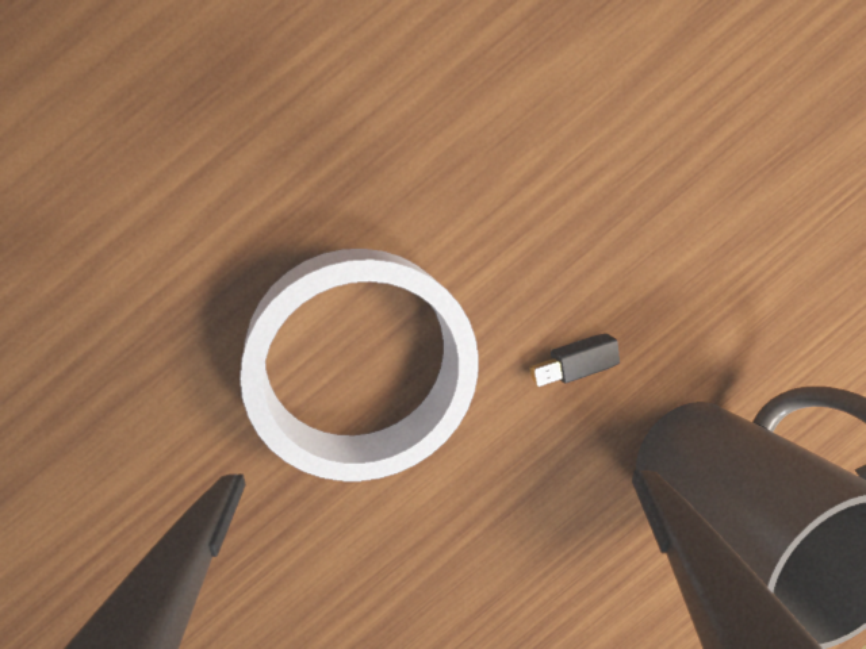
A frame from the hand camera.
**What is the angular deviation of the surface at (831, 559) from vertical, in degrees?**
3 degrees.

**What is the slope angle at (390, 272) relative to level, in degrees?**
0 degrees.

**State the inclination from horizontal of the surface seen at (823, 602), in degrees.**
88 degrees.

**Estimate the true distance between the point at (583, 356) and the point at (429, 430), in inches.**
3 inches.

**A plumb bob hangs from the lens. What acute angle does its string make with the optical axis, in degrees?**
23 degrees.

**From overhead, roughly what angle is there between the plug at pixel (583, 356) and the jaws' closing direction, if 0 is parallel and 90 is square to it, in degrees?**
13 degrees.

